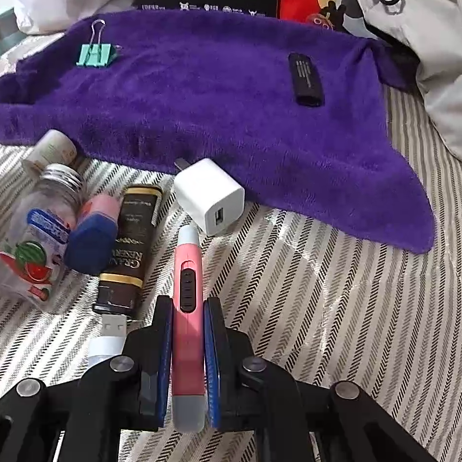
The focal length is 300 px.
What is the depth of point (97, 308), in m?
0.14
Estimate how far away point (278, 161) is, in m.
0.14
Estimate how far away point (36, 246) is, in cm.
13.8
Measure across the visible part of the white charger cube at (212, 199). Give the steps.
Actual span ~ 4.1 cm
Endpoints: (186, 167), (234, 225)
Apparent span = sqrt((234 - 186)**2 + (225 - 167)**2) = 75 px
